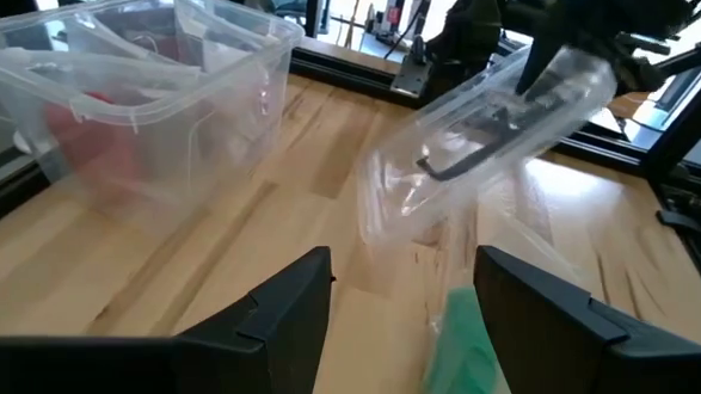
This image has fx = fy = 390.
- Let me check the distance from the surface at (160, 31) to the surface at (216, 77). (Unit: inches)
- 8.4 inches
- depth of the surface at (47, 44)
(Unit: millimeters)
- 357 millimeters
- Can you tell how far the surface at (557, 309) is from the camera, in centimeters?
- 6.5 centimeters
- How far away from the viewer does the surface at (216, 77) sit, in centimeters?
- 31.0 centimeters
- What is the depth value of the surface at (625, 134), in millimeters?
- 663 millimeters
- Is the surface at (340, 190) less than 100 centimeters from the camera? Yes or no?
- Yes
